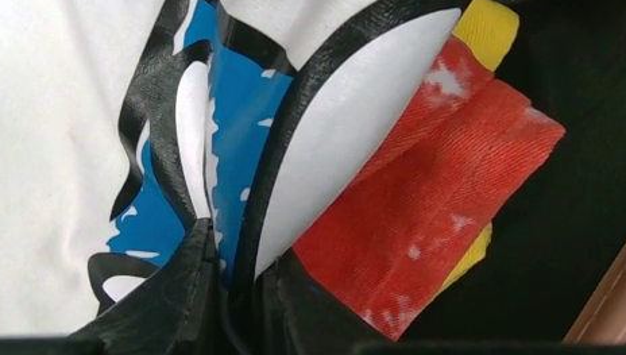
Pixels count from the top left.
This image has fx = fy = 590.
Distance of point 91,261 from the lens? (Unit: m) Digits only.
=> 0.172
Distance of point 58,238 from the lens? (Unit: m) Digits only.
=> 0.178
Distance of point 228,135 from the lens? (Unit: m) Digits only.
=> 0.117
